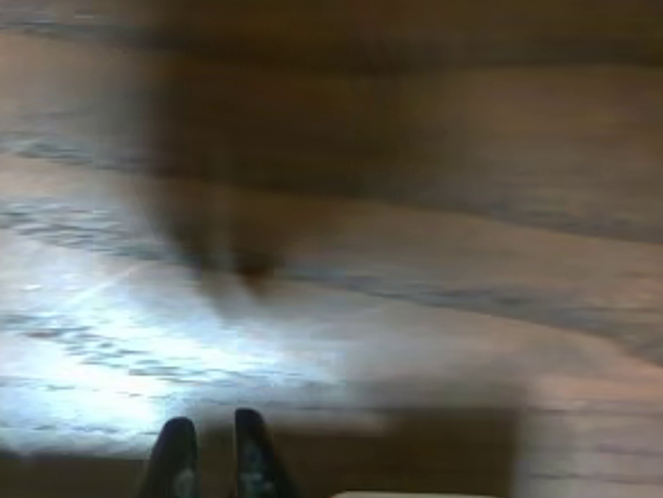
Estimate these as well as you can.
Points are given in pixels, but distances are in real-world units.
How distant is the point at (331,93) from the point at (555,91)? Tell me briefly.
Approximately 0.031m.
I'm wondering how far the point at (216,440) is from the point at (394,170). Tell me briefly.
Just about 0.053m.
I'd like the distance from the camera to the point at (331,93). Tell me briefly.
It's 0.106m away.
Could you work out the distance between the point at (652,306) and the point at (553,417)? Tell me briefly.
Just about 0.023m.
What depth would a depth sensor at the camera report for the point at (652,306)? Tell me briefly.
Around 0.120m.
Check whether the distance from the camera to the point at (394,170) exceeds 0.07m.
Yes
